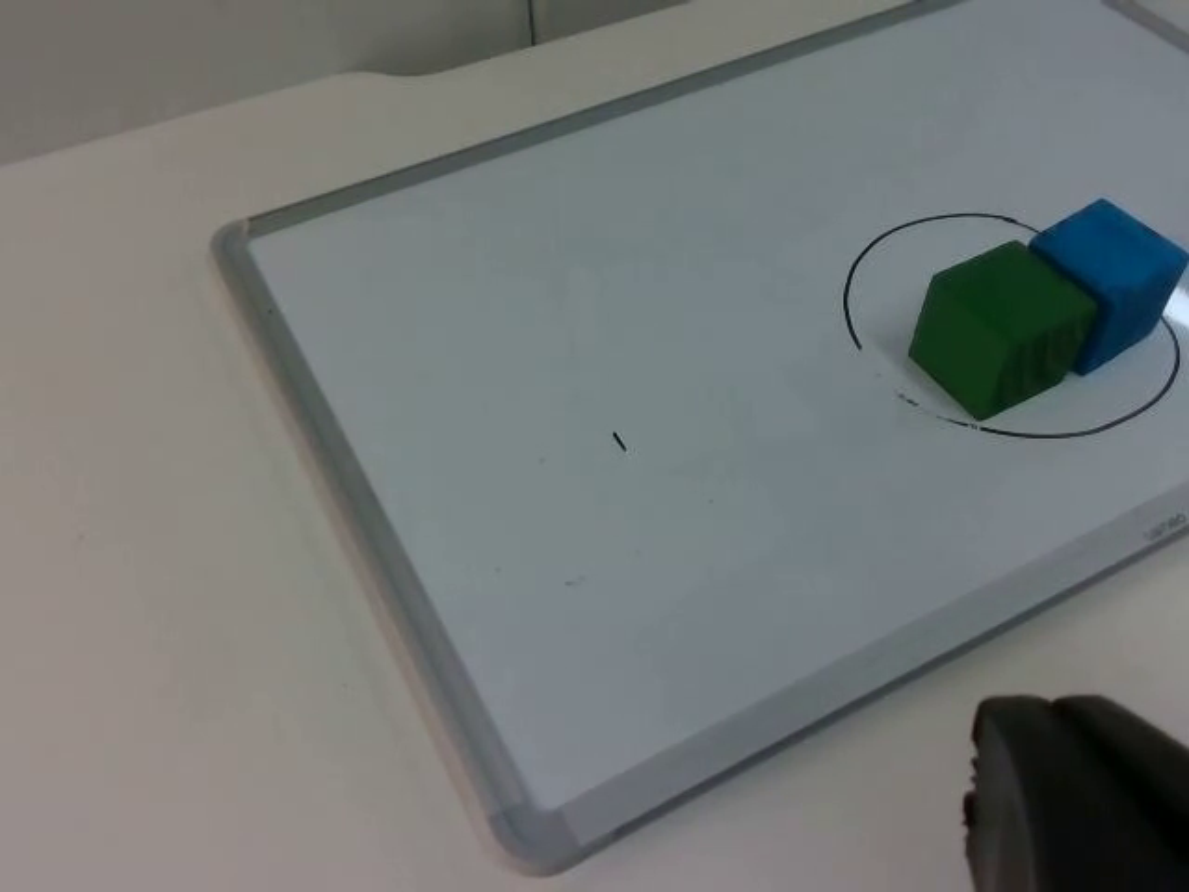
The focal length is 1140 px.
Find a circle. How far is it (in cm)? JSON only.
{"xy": [888, 277], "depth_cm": 57.3}
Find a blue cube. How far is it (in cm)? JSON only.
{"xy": [1124, 264], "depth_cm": 49.6}
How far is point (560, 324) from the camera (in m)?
0.560
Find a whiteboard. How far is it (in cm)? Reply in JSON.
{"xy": [671, 510], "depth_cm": 48.2}
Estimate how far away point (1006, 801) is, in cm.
10.7
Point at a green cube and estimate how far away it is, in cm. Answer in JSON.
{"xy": [1006, 324], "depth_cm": 47.7}
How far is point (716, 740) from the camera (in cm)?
41.4
